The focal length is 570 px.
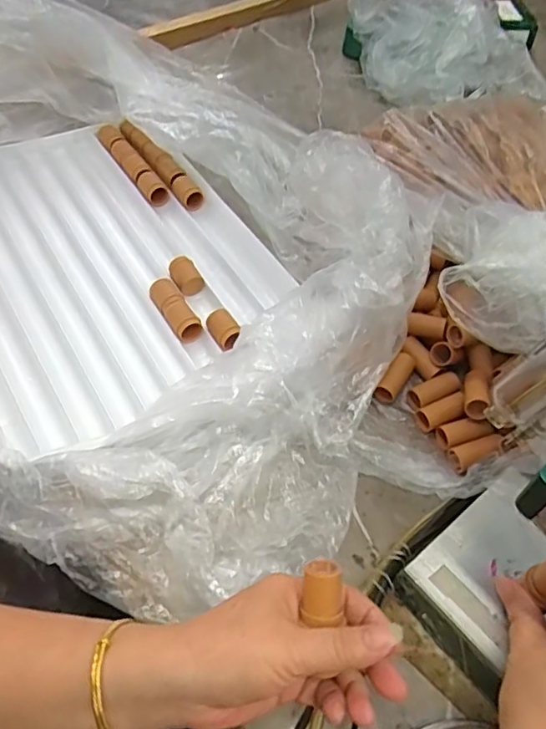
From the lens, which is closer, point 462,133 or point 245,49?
point 462,133

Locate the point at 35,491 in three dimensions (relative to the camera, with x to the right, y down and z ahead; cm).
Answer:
(-15.8, 8.4, 37.5)

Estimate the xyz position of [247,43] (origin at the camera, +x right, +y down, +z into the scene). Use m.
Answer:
(-0.038, -0.477, 0.843)

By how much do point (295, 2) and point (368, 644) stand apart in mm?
917

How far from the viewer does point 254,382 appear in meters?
0.425

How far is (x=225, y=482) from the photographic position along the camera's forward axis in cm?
43.6

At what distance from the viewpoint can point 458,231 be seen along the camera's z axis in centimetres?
51.6

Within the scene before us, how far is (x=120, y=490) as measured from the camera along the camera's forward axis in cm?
38.0

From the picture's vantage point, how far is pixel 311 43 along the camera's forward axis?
878 millimetres

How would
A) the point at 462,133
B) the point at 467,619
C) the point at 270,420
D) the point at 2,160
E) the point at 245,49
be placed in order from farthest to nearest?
the point at 245,49
the point at 2,160
the point at 462,133
the point at 270,420
the point at 467,619

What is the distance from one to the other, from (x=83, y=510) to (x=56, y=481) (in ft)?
0.088

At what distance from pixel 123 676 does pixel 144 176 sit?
538 millimetres

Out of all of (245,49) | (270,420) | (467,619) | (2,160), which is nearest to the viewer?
(467,619)

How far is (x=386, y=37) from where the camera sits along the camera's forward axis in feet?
2.590

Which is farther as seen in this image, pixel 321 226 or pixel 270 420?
pixel 321 226

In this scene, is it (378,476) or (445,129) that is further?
(445,129)

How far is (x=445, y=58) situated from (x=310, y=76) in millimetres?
192

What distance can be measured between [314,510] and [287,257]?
27.1 cm

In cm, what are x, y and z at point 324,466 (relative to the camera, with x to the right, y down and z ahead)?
(3.9, 7.8, 43.4)

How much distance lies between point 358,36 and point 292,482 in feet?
2.292

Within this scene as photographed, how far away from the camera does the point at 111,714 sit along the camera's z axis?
0.280 metres

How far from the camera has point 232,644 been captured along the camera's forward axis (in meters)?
0.280

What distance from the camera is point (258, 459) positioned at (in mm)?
442
